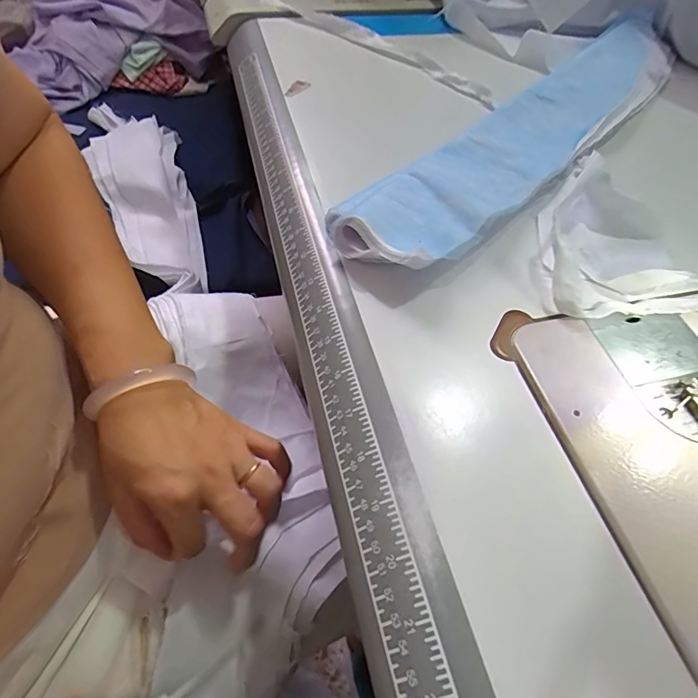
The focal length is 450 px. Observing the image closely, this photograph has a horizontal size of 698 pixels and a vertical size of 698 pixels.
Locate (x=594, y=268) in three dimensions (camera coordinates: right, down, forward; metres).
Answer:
(0.169, -0.055, 0.311)

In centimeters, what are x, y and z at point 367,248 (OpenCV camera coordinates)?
(1.1, -6.3, 28.5)

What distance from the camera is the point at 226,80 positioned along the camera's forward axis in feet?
3.64

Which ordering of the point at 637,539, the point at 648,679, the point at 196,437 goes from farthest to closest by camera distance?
1. the point at 196,437
2. the point at 637,539
3. the point at 648,679

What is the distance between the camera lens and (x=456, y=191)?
32.4 cm

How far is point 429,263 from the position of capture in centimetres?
28.2

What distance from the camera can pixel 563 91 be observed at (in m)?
0.43

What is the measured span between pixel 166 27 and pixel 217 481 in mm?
1120

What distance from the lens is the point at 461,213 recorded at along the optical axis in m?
0.31

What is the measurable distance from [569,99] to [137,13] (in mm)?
1021

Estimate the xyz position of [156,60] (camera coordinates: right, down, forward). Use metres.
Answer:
(-0.419, -0.628, 0.986)

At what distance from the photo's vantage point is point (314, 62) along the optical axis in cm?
55.7

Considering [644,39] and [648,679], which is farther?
[644,39]

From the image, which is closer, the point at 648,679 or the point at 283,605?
the point at 648,679

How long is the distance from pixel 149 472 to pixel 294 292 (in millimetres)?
143

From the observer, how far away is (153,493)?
10.11 inches

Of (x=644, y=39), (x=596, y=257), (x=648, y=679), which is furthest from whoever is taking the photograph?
(x=644, y=39)

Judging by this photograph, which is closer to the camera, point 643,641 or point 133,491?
point 643,641

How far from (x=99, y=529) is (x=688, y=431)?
0.35 m

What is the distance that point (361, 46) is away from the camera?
52.1cm

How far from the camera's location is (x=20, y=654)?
0.841ft

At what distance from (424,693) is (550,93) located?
477mm

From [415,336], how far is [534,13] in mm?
520
